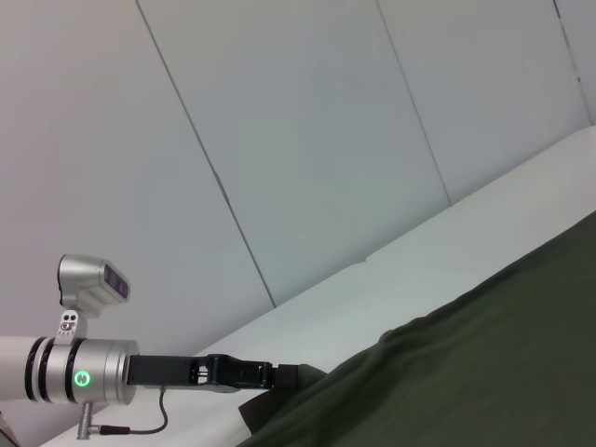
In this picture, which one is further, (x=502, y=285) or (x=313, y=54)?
(x=313, y=54)

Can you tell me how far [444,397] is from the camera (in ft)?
1.467

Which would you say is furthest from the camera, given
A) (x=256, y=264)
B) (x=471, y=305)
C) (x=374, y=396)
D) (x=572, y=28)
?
(x=572, y=28)

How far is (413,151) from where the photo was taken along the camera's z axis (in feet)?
3.273

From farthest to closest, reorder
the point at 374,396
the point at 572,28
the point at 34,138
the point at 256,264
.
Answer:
the point at 572,28
the point at 256,264
the point at 34,138
the point at 374,396

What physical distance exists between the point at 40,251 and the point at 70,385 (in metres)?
0.358

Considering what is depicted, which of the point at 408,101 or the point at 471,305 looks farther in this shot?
the point at 408,101

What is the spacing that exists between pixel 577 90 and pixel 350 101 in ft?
1.685

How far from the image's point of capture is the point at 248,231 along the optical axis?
87.8cm

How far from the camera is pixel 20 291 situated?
2.476 feet

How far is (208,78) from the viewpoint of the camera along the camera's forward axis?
2.777ft

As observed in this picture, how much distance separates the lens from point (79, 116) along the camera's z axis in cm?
77.7

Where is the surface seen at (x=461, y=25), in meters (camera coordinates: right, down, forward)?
(0.285, -0.361, 1.027)

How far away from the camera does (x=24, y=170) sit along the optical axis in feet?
2.467

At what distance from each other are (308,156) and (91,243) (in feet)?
1.167

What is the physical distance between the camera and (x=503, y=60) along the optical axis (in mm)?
1068

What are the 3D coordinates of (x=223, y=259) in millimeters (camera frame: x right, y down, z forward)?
(-121, 52, 864)

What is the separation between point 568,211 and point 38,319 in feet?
2.342

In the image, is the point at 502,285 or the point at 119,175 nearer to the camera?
the point at 502,285

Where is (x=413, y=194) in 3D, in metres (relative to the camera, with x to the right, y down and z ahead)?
(0.195, -0.056, 1.000)

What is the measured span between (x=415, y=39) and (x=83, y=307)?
0.740m

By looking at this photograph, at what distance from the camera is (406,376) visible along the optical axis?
19.68 inches

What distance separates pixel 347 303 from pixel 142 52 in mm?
457
